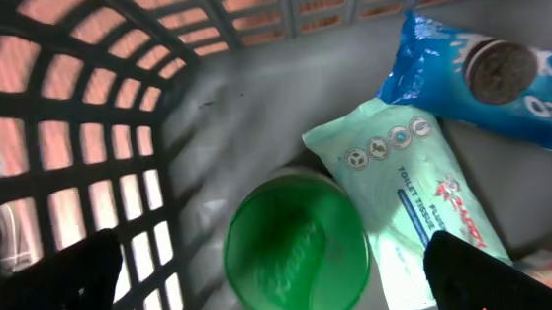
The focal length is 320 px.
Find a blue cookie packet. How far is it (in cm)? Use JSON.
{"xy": [502, 85], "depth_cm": 18.7}
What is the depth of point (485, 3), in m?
0.20
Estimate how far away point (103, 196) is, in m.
0.16
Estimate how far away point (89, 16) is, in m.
0.13
